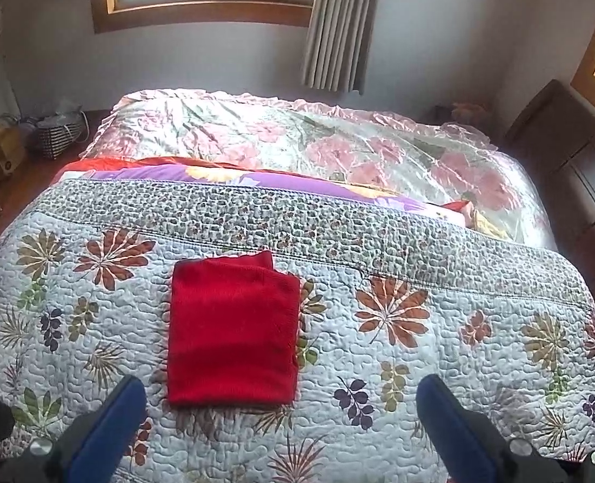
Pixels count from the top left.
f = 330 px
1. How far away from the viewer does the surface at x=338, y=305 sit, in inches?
Depth: 22.8 in.
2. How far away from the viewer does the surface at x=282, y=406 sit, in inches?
Depth: 18.3 in.
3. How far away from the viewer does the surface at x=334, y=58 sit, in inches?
Depth: 63.7 in.
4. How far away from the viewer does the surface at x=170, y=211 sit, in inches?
Depth: 26.5 in.
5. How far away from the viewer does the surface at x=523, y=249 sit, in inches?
Depth: 27.0 in.
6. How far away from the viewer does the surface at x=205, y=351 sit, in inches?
Depth: 19.4 in.
